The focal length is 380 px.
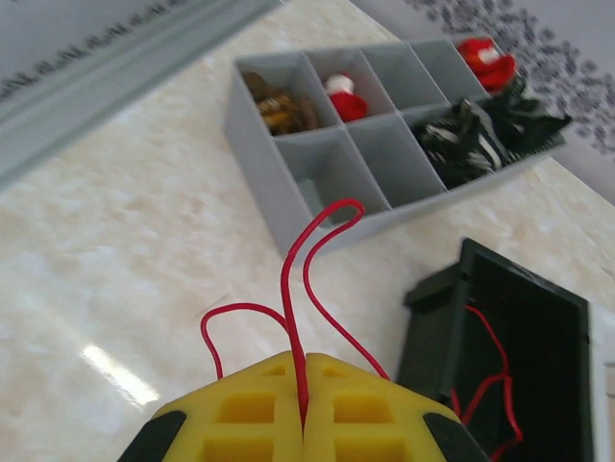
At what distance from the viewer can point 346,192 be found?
0.31 meters

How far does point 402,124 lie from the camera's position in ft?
1.05

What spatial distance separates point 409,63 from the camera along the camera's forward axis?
0.36 meters

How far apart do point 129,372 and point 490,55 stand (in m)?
0.46

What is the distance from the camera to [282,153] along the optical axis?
0.29m

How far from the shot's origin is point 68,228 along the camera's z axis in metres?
0.28

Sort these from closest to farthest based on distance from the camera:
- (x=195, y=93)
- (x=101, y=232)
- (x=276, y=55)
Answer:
1. (x=101, y=232)
2. (x=276, y=55)
3. (x=195, y=93)

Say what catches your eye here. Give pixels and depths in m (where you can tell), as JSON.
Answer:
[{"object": "thin red cable", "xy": [286, 280]}, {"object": "black bin", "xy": [437, 318], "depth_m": 0.283}]

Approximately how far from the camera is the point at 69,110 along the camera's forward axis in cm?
33.5

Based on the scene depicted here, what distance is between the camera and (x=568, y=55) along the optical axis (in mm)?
424

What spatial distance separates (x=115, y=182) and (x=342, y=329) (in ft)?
0.72

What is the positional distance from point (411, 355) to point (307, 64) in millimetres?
250

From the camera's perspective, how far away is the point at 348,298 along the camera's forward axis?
0.33m

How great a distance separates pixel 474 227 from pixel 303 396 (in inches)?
15.15

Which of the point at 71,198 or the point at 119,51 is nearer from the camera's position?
the point at 71,198

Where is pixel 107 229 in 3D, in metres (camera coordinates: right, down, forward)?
(-0.149, -0.004, 0.289)

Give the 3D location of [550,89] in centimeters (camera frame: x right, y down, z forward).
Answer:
(30.4, -17.7, 45.6)

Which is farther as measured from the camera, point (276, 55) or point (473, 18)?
point (473, 18)
